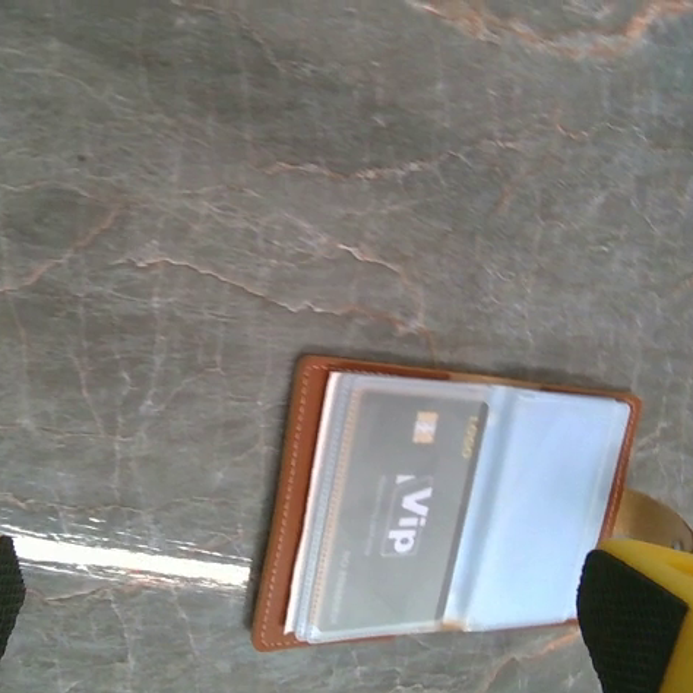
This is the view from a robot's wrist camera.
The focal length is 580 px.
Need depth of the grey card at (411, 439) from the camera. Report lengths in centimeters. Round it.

20 cm

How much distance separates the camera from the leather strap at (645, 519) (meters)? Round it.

0.24 m

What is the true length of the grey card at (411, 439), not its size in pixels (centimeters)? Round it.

9 cm

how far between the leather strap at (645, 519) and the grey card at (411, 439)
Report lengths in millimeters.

127 mm

